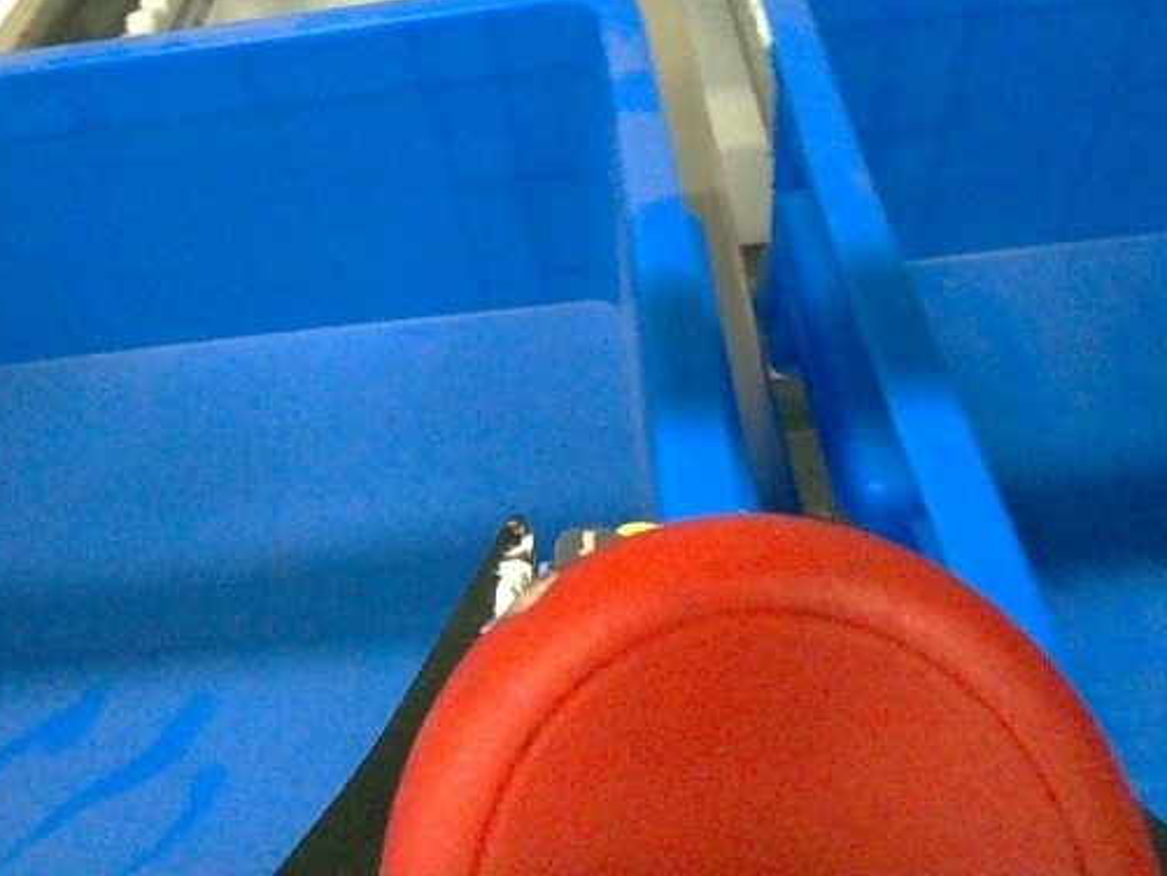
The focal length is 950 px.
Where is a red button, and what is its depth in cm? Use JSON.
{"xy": [758, 739], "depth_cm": 6.4}
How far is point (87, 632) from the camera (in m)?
0.365
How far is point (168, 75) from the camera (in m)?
0.339
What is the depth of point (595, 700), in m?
0.067
